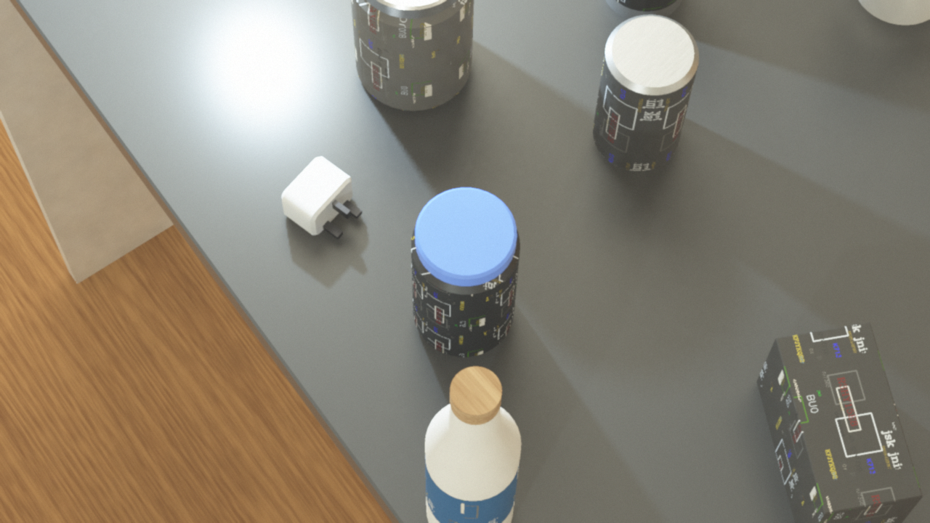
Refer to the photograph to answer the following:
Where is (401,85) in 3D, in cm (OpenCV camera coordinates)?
(-4.7, -13.1, 134.8)

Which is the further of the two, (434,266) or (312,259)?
(312,259)

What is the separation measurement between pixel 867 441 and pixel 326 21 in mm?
534

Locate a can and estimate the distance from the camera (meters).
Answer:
[644,91], 1.261 meters

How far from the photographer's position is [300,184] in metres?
1.322

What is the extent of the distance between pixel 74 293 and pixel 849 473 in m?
1.358

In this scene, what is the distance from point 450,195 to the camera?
47.44 inches

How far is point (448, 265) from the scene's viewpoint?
1184 millimetres

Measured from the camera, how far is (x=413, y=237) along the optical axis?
3.980ft

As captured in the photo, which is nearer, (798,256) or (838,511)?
(838,511)

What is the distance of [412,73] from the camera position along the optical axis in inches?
52.39

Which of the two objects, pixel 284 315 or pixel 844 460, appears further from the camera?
pixel 284 315

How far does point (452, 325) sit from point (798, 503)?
0.265 m

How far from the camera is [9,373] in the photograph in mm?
2266

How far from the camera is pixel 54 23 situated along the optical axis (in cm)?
141.7

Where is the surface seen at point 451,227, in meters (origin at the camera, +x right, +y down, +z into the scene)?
(-0.009, -0.022, 1.195)

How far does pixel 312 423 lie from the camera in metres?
2.244

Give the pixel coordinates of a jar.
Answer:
(464, 272)

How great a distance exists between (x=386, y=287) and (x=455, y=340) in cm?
8.4
